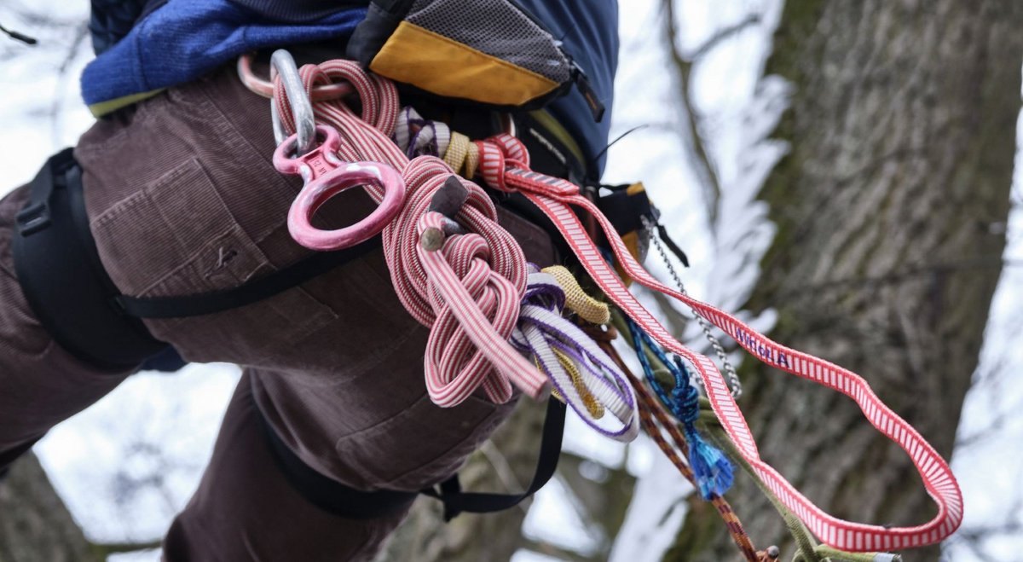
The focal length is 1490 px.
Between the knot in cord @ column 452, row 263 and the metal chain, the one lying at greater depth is the metal chain.
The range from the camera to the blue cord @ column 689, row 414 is 43.9 inches.
